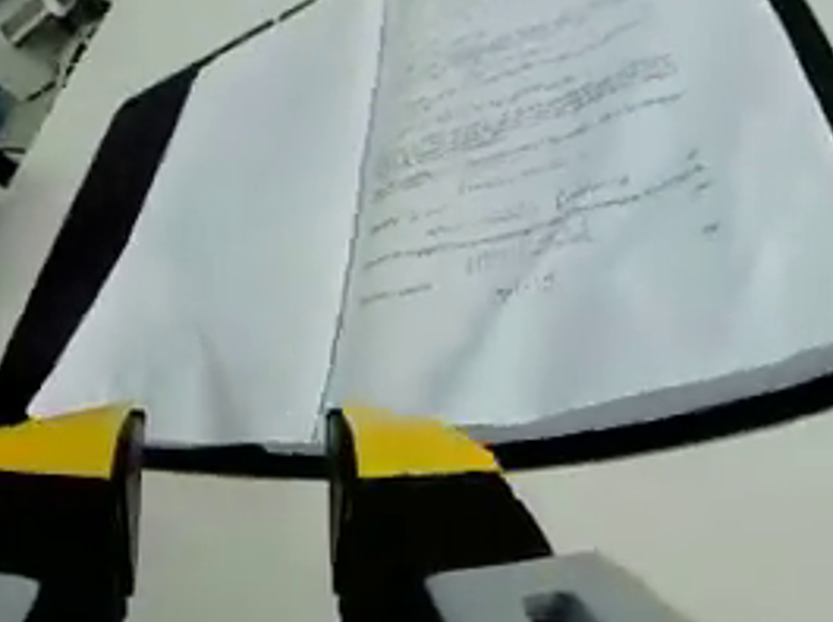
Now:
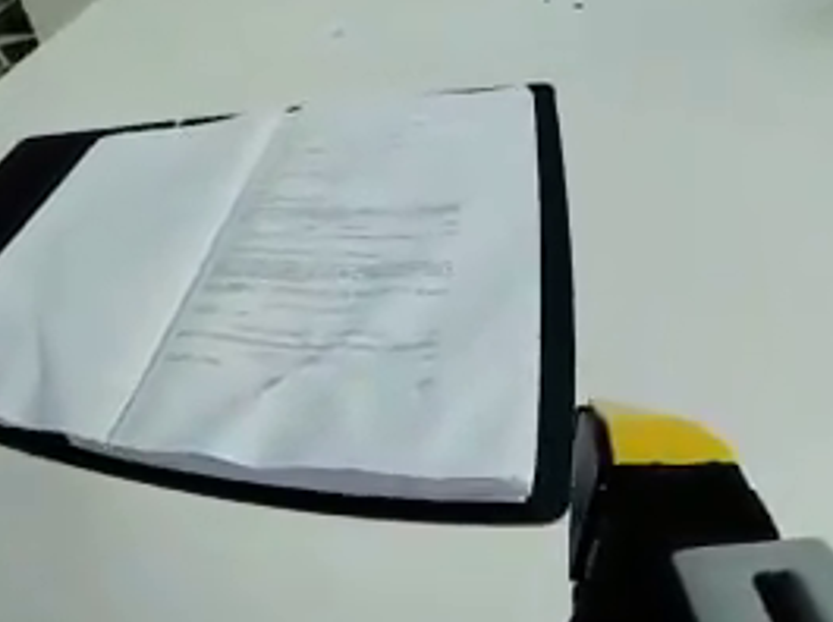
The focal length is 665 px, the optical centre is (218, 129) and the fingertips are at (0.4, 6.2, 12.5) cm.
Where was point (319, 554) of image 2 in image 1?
[644, 516]
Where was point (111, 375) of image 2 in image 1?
[295, 348]
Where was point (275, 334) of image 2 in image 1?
[486, 225]
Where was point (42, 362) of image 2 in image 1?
[206, 357]
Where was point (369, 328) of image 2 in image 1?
[605, 175]
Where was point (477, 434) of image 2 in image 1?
[812, 278]
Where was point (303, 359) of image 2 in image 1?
[536, 247]
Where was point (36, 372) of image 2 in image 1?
[202, 371]
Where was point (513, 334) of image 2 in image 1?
[795, 122]
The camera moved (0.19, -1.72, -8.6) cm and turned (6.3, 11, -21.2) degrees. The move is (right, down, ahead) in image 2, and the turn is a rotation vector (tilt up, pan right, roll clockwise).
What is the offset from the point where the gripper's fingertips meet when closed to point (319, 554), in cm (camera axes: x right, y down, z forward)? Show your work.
Same point in image 1: (644, 516)
Lens distortion: too large to triangulate
Depth ≈ 21.1 cm
Right of the camera ≈ 3.8 cm
Down from the camera ≈ 16.0 cm
Offset = (right, down, depth) - fingertips = (3.8, 16.0, 21.1) - (0.4, 6.2, 12.5) = (3.4, 9.8, 8.6) cm
If I closed now, would that point be between the fingertips? no
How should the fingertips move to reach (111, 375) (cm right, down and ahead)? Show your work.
Same point in image 1: (295, 348)
Lens distortion: too large to triangulate
Depth ≈ 31.7 cm
Right of the camera ≈ -5.4 cm
Down from the camera ≈ 12.4 cm
Offset = (right, down, depth) - fingertips = (-5.4, 12.4, 31.7) - (0.4, 6.2, 12.5) = (-5.8, 6.2, 19.2) cm
If I closed now, would that point be between the fingertips? no
